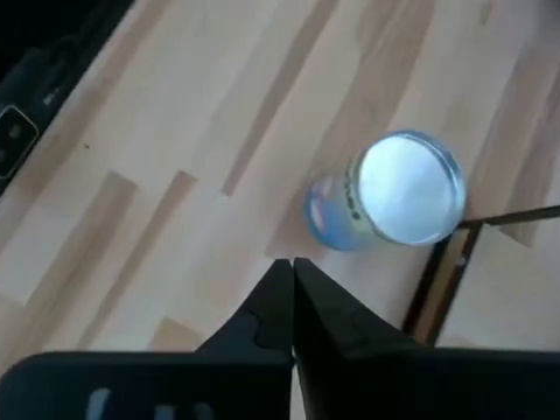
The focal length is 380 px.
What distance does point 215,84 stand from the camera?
30.4cm

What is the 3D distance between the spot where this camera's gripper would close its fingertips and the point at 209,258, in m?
0.184

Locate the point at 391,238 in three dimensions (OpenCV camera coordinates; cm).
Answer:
(6.1, 1.6, 21.6)

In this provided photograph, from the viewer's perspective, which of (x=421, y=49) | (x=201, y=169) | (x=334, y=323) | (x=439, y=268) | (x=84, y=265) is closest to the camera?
(x=334, y=323)

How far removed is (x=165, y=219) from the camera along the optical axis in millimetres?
279

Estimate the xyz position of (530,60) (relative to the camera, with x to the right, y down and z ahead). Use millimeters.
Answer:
(244, -147, 389)

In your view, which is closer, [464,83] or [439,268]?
[439,268]

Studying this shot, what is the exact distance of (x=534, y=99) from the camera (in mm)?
384

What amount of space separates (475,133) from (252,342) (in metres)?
0.363

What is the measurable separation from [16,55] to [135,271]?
182 millimetres

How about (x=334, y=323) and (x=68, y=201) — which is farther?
(x=68, y=201)

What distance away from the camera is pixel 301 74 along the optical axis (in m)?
0.325

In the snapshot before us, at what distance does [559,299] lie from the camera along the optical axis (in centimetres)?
30.3

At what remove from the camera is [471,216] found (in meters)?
0.347

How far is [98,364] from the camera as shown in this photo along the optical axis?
0.035 m

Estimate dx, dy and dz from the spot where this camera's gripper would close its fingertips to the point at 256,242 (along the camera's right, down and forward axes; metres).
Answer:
(-0.022, 0.005, 0.185)

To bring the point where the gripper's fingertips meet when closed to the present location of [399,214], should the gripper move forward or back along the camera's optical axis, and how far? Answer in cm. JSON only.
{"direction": "forward", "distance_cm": 10.9}

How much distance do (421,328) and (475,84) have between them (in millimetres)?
230

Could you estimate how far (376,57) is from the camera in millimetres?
346

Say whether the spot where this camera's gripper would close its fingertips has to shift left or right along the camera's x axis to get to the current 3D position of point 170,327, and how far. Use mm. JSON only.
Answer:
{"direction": "left", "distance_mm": 82}

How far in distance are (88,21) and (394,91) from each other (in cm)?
25.9

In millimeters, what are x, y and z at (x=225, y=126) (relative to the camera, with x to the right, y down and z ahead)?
(-43, -66, 302)

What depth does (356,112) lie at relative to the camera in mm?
333

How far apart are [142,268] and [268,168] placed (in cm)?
12.3

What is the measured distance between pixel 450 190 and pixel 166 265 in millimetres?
195

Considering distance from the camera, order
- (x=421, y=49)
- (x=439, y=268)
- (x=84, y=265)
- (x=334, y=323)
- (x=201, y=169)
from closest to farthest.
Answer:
(x=334, y=323) → (x=84, y=265) → (x=201, y=169) → (x=439, y=268) → (x=421, y=49)

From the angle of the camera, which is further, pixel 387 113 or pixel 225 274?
pixel 387 113
